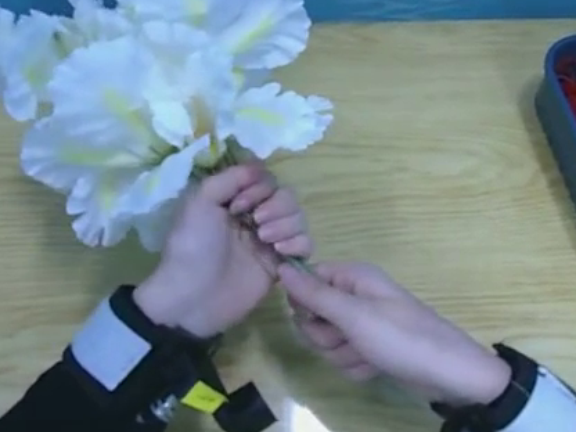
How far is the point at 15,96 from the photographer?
33.6cm

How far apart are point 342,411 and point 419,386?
0.111 metres

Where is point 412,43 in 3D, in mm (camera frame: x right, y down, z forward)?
(124, -191, 647)

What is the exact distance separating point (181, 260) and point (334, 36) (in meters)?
0.395

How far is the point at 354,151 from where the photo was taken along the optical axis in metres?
0.573

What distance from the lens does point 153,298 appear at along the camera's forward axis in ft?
1.129

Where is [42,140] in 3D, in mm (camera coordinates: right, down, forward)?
(-137, -47, 360)

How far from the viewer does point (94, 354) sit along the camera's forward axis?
0.339 meters

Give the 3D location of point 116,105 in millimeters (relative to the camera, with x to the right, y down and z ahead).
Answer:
(-91, -65, 341)

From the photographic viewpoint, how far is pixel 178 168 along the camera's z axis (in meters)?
0.335

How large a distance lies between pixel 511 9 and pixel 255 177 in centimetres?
42.3

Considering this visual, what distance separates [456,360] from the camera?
0.350 m

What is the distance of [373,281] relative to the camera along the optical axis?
38.2 cm

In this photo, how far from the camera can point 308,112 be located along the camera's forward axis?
0.397 metres

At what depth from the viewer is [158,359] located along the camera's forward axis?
0.347m
